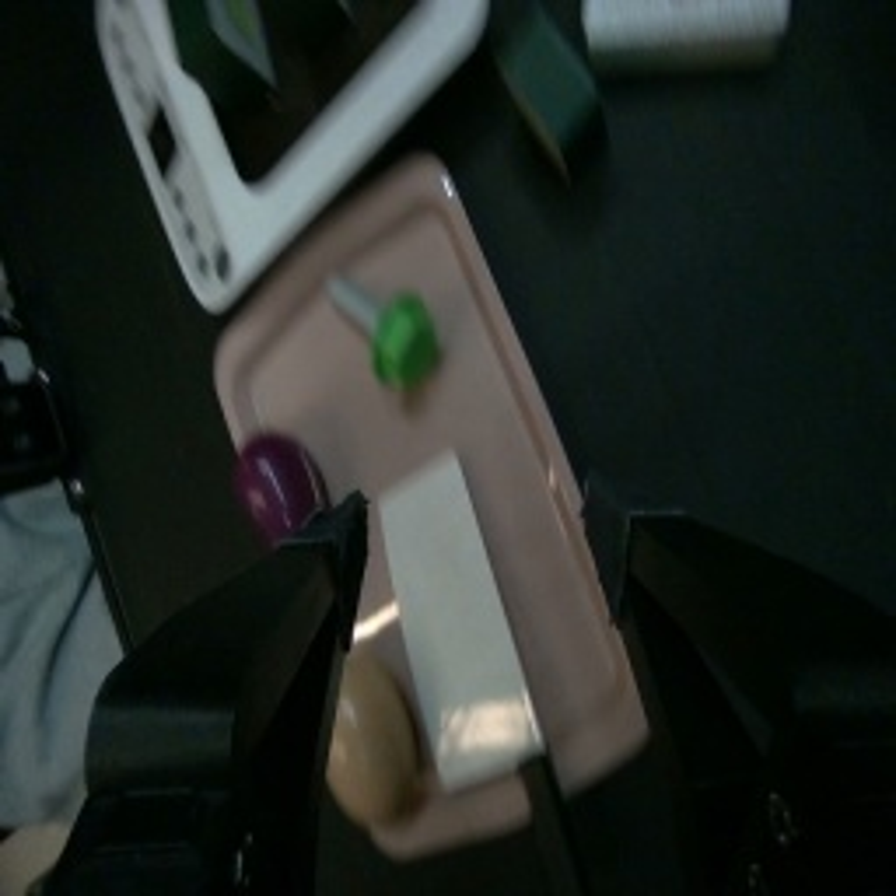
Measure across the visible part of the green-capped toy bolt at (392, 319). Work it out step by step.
Real size ~ 2.5 cm
Edges: (367, 334), (422, 302)
Apparent size = sqrt((422 - 367)**2 + (334 - 302)**2) = 64 px
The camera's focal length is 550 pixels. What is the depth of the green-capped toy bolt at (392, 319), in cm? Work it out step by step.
Depth = focal length * real size / apparent size = 550 * 2.5 / 64 = 21.5 cm
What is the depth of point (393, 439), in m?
0.261
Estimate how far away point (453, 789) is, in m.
0.241
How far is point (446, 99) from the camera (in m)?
0.253
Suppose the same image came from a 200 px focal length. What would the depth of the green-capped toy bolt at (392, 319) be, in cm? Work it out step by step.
Depth = focal length * real size / apparent size = 200 * 2.5 / 64 = 7.8 cm
